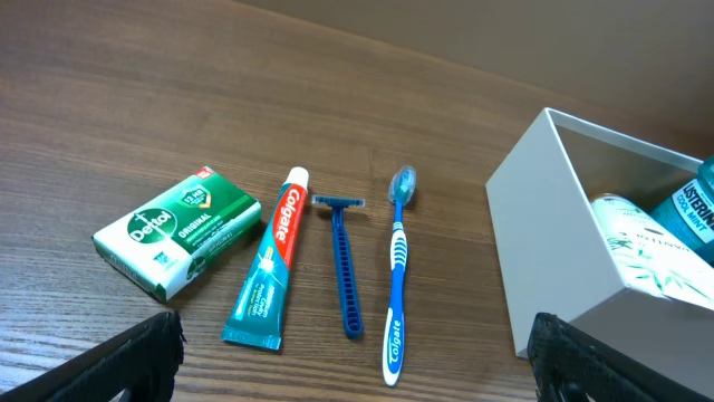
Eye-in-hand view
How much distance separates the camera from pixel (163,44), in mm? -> I'd estimate 406 millimetres.
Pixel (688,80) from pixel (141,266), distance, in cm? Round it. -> 87 centimetres or so.
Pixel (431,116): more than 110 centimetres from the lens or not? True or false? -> false
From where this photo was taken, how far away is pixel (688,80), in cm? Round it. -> 64 centimetres.
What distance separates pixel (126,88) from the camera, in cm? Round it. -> I'd say 34 centimetres.
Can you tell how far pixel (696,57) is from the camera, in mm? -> Close to 608 millimetres.
